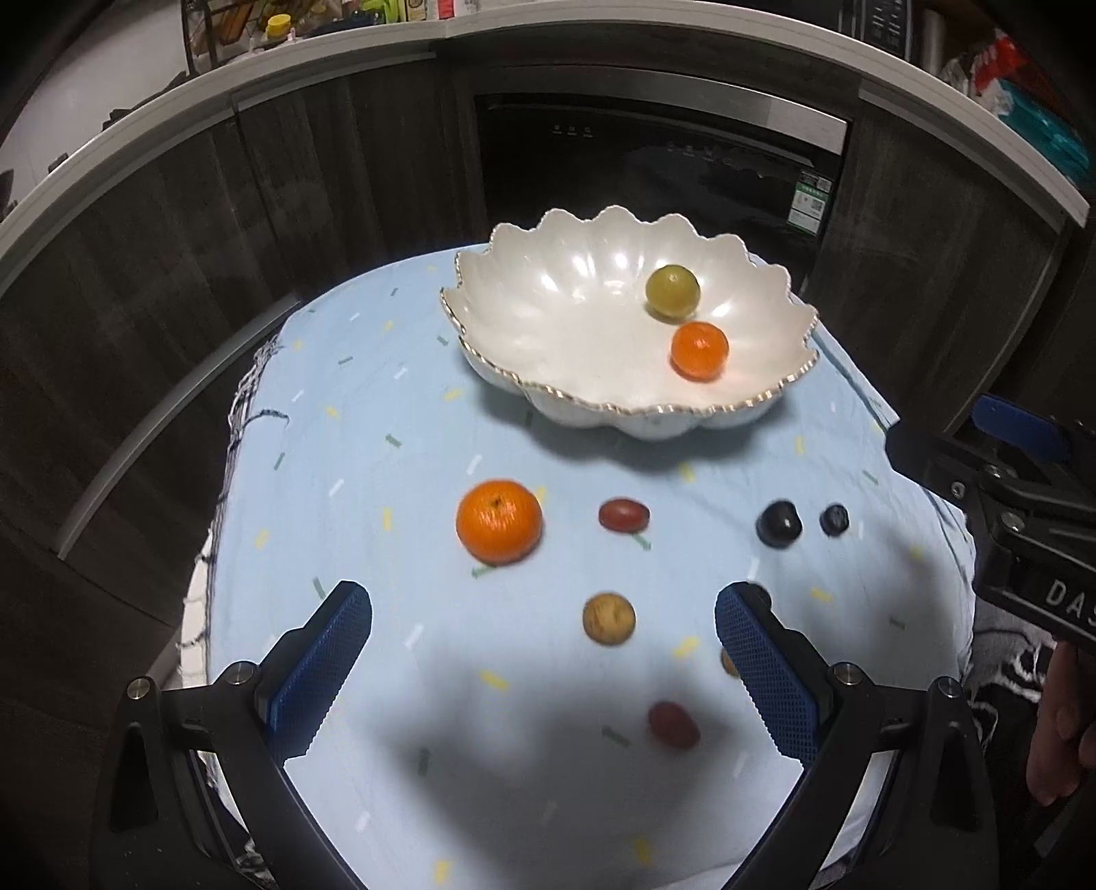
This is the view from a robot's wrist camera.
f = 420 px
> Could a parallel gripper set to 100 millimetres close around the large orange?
Yes
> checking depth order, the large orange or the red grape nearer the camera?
red grape
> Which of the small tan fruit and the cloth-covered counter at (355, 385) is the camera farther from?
cloth-covered counter
